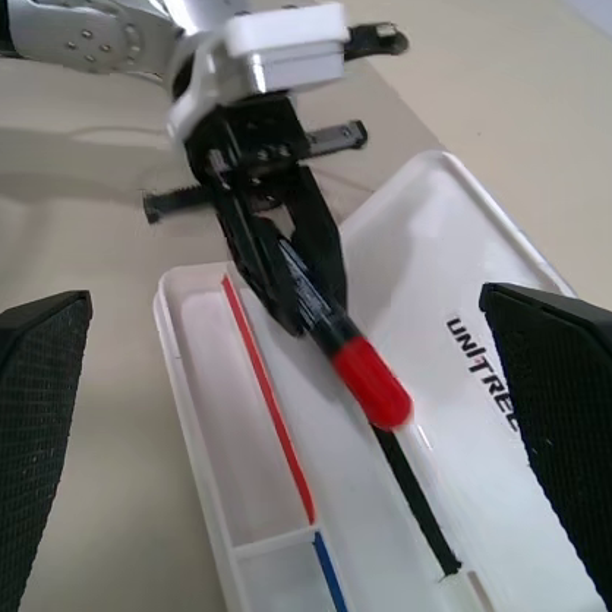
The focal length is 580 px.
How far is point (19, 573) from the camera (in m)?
0.07
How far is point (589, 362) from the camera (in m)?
0.07
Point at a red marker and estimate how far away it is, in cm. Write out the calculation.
Position in the image: (362, 369)
Edge pixels: (285, 260), (400, 424)
Size in pixels = sqrt((400 - 285)**2 + (424 - 260)**2) = 200 px
Real size ~ 7.8 cm
Depth = focal length * real size / size in pixels = 580 * 7.8 / 200 = 22.6 cm
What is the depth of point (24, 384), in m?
0.07
